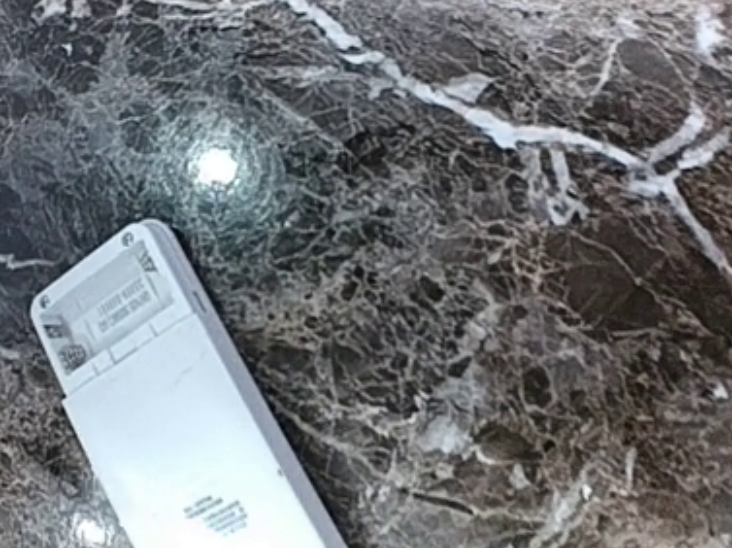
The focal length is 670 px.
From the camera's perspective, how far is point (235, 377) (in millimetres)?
176

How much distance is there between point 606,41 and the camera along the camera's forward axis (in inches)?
6.92

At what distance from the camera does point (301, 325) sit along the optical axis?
188mm

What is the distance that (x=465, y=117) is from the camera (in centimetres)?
18.3

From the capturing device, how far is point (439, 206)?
0.182 m

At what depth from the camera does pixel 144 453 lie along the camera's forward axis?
17.6 cm

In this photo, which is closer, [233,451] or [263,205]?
[233,451]

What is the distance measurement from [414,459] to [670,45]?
0.451 ft

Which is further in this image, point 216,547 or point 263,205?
point 263,205

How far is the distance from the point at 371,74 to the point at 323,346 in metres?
0.080

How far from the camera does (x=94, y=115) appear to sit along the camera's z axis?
0.207 meters

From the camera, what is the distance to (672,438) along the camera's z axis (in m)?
0.166

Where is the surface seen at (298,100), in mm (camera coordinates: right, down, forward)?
(-20, -52, 193)

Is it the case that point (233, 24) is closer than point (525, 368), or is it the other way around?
point (525, 368)

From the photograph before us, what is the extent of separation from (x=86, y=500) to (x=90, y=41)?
15.9cm

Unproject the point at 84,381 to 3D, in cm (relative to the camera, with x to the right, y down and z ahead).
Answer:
(-8.3, 3.3, 18.4)

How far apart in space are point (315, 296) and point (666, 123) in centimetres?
11.1

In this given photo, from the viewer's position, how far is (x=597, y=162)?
17.5 centimetres

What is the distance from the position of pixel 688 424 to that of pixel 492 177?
0.087 metres

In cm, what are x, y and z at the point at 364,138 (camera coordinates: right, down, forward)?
(0.0, -3.8, 18.8)

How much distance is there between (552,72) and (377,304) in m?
0.082
